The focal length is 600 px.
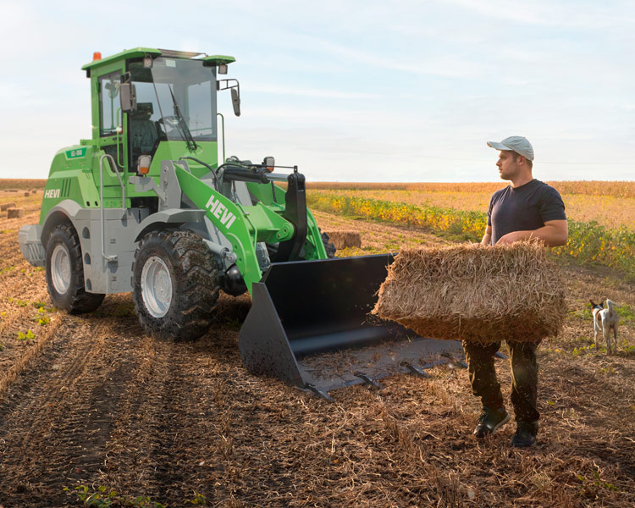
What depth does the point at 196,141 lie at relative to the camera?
7895mm

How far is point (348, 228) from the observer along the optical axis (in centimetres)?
2023

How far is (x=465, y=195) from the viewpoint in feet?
120

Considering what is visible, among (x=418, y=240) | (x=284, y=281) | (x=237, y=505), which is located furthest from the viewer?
(x=418, y=240)

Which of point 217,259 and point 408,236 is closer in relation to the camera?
point 217,259

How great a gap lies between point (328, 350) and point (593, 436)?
2.61 metres

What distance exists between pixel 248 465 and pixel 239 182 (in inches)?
181

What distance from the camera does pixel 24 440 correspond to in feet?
14.2

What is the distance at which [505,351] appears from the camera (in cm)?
661

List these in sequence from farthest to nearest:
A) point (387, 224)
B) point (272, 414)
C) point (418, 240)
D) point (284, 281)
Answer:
point (387, 224) > point (418, 240) > point (284, 281) > point (272, 414)

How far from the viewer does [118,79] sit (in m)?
8.13

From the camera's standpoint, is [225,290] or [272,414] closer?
[272,414]

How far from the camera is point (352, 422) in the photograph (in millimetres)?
4465

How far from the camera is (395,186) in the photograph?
78.4 m

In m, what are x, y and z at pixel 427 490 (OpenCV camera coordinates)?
(0.63, 1.37, 3.49)

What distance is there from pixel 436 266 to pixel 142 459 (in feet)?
7.64

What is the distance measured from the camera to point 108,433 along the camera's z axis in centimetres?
438

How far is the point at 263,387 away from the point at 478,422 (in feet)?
6.21

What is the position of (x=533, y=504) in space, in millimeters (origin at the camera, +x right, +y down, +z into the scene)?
(1208, 1398, 3371)

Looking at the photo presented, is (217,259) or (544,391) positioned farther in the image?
(217,259)

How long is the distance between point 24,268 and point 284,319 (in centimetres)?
877

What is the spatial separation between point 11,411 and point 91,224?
11.5ft

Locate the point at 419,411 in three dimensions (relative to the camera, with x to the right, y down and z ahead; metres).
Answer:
(0.80, 1.22, 4.70)
